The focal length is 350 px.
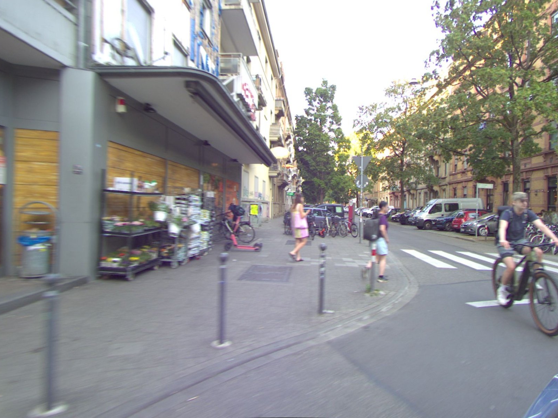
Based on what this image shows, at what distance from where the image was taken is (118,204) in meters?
6.84

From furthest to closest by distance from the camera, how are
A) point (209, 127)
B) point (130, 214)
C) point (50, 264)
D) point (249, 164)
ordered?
point (249, 164)
point (209, 127)
point (130, 214)
point (50, 264)

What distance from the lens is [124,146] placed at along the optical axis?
7.09 meters

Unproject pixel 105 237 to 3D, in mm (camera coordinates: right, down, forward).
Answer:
(-3140, 485, 6351)

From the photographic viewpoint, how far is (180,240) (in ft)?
27.0

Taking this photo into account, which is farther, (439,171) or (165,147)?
(439,171)

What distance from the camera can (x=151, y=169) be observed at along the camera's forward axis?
8209mm

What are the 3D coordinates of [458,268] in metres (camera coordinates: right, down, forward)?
(4.46, 1.41, 8.52)

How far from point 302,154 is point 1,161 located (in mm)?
26149

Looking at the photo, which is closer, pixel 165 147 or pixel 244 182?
pixel 165 147

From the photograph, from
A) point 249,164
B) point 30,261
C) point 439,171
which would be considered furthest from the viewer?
point 439,171

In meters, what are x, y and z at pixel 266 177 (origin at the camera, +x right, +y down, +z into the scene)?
(-1.04, -2.62, 29.68)

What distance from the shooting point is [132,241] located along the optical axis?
7.38m

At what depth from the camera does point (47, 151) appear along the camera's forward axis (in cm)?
583

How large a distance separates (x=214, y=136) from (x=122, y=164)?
4959 millimetres

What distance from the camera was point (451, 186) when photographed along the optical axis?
3949cm

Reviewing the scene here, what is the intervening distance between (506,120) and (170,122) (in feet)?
69.0

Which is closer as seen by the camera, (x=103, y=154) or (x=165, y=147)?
(x=103, y=154)

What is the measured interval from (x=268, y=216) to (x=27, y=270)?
1011 inches

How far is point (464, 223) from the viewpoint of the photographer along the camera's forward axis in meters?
20.9

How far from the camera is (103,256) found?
6.20 meters

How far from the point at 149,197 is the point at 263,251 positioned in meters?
3.63

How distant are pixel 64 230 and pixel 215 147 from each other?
817cm
